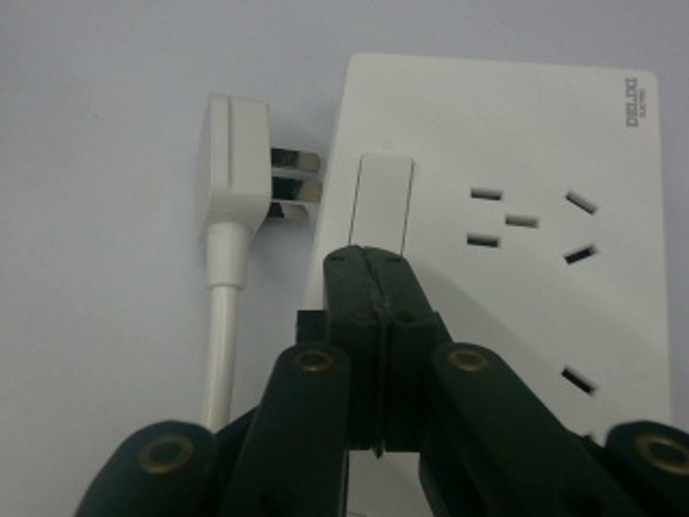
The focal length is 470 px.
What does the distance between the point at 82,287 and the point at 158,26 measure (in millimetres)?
104

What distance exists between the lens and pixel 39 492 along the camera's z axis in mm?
129

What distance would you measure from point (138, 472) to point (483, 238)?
0.301 ft

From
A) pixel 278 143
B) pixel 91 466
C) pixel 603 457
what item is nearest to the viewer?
pixel 603 457

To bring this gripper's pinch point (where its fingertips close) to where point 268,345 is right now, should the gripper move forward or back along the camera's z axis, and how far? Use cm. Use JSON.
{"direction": "forward", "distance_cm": 2.4}

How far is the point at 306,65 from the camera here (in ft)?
0.543

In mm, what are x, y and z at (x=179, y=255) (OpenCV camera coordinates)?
(-53, -1, 148)

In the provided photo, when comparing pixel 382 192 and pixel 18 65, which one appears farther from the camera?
pixel 18 65

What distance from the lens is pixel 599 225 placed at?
0.380ft

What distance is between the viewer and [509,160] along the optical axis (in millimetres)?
123

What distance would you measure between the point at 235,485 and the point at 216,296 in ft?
0.238

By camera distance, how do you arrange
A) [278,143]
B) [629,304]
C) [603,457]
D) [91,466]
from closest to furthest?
[603,457] < [629,304] < [91,466] < [278,143]

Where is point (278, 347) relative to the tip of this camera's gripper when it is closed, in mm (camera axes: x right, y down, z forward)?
(-22, 18, 24)

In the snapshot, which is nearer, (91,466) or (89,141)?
(91,466)

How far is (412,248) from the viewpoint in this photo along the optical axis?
117mm

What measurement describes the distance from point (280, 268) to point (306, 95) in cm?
6.2

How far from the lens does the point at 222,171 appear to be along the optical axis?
0.375ft

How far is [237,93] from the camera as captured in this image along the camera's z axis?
164 millimetres

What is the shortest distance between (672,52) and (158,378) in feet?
0.630

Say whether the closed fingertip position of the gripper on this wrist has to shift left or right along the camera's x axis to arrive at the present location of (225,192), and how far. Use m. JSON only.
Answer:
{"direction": "left", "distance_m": 0.032}

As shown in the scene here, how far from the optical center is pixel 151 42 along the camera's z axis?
0.174 metres

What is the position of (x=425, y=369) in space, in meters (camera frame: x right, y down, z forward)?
(0.013, 0.017, 0.074)

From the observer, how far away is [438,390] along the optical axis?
6.9 centimetres

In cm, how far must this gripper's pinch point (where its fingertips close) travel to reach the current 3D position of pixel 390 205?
2.5

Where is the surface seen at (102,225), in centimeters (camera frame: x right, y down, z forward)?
(-8.2, -1.1, 15.3)

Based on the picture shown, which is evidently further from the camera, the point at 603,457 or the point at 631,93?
the point at 631,93

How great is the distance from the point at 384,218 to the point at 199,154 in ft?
0.194
